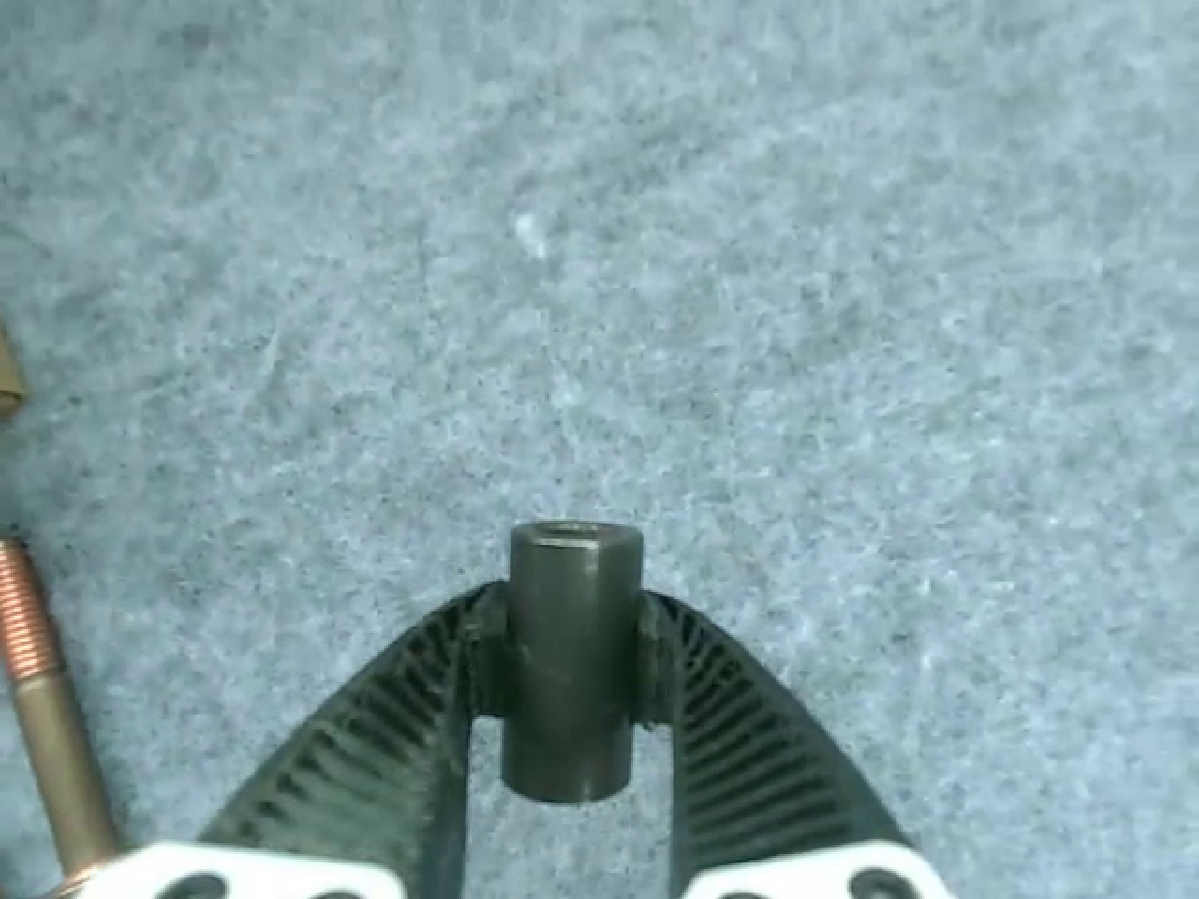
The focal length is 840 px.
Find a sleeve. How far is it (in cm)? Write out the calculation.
Location: (574, 673)
Edge pixels: (507, 661), (638, 663)
Size in the image = √((638 − 507)² + (663 − 661)²) = 131 px
True size ≈ 1.8 cm
Depth = focal length × true size ÷ size in the image = 840 × 1.8 ÷ 131 = 11.5 cm
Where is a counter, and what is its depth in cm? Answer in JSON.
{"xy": [845, 280], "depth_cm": 15.5}
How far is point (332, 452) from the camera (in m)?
0.163
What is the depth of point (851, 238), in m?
0.155
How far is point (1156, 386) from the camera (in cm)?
14.8
